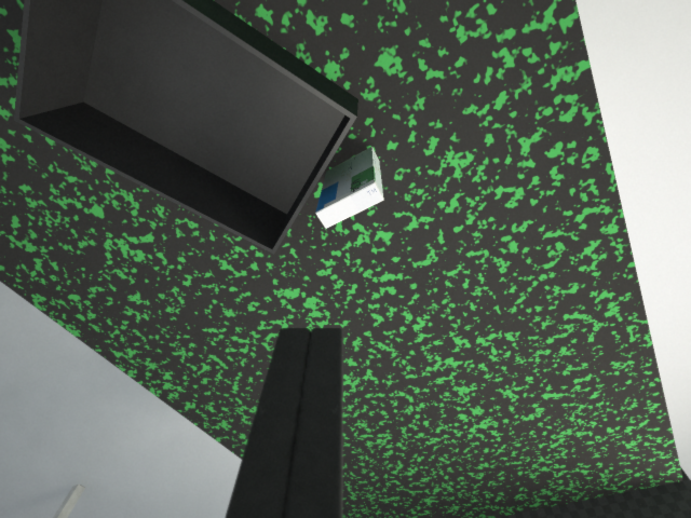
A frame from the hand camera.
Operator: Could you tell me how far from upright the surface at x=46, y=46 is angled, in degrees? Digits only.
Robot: 0
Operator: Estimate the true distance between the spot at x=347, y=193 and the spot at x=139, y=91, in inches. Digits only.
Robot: 9
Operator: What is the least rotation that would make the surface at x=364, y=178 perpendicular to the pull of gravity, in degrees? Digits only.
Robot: 90
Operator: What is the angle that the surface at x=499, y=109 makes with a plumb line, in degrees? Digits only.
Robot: 90
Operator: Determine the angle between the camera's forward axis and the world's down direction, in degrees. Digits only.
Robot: 33
